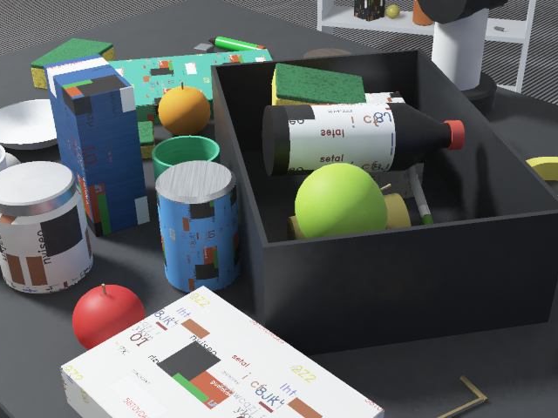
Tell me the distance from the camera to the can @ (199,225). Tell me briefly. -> Looks like 698 mm.
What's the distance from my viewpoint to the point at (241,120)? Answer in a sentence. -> I'd say 957 mm.
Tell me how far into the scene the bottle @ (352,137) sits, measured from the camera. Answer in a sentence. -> It's roughly 735 mm from the lens.
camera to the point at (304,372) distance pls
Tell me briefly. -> Approximately 597 mm.
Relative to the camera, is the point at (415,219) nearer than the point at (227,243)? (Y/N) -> N
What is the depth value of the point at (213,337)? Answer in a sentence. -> I'd say 633 mm.
